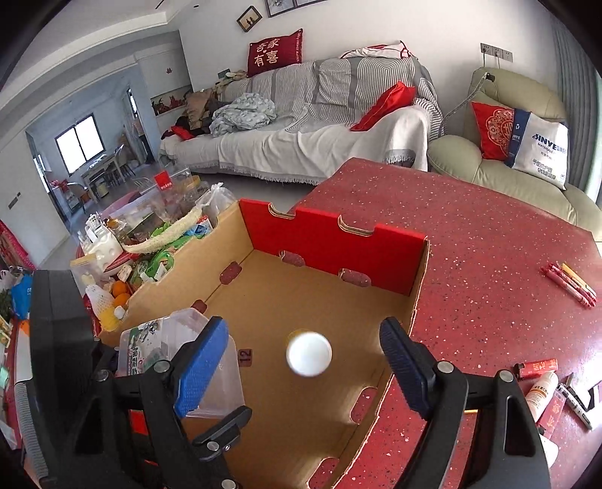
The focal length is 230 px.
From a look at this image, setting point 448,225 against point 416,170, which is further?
point 416,170

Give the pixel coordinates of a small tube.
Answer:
(540, 393)

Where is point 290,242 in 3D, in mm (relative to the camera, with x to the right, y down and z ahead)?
(-16, -20, 301)

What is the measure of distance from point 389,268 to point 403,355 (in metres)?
0.172

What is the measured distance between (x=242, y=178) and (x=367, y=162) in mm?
1434

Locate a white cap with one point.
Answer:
(309,354)

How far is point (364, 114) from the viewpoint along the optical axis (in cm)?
132.4

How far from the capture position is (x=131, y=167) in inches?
142.52

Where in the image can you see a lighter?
[536, 367]

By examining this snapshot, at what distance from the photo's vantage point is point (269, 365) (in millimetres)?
222

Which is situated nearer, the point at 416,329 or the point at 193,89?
the point at 416,329

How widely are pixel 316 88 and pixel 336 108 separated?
0.885 feet

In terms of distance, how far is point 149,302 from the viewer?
218 millimetres

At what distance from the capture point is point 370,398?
0.182 meters

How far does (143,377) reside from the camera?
6.2cm

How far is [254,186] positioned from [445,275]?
1.555 m

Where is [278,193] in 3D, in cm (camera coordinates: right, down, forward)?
(-16.1, -41.9, 149.1)

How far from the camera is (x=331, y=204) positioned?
42.9cm

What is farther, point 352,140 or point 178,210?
point 352,140

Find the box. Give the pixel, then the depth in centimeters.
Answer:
(339, 241), 25.6 centimeters

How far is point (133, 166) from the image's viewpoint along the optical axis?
3.631m

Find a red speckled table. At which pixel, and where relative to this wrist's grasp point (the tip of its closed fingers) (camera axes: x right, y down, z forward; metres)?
(489, 241), offset (0.310, -0.063, 0.165)
